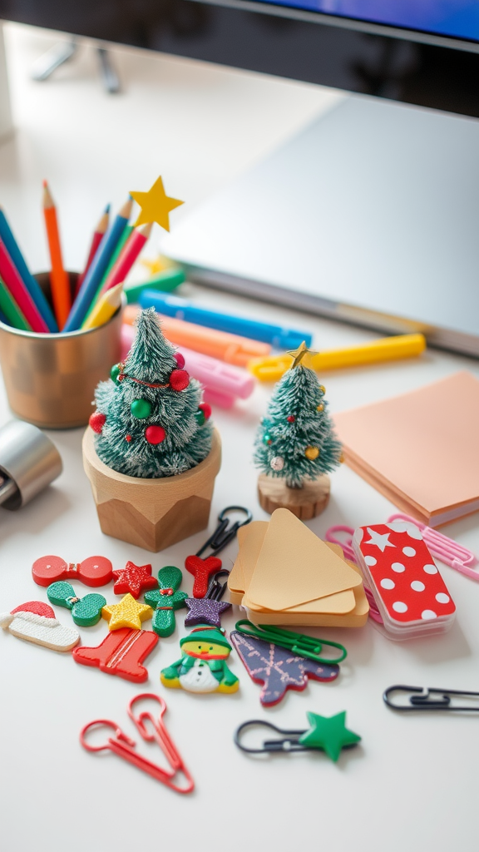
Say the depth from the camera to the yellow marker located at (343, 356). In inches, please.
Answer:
36.8 in
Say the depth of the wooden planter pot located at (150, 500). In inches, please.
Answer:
29.2 in
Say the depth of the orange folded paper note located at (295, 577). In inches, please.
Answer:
29.0 in
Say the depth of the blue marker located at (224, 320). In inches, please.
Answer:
37.6 in
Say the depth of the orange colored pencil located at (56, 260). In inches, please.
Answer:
33.8 in
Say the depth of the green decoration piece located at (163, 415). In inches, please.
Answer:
28.7 in
